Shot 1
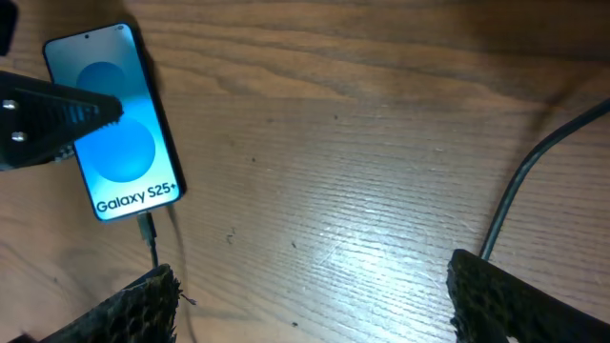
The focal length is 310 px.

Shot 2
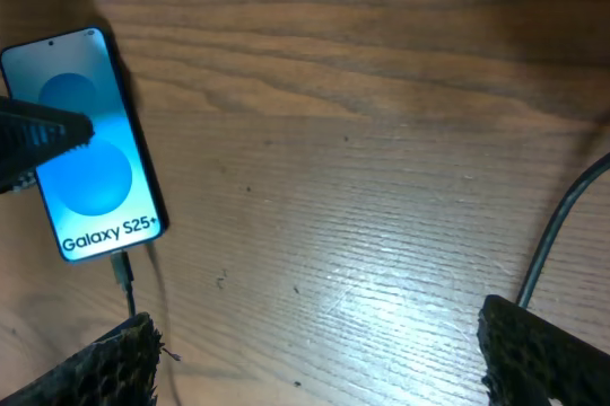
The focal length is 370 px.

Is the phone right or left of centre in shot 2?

left

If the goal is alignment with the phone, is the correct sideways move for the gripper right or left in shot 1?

left

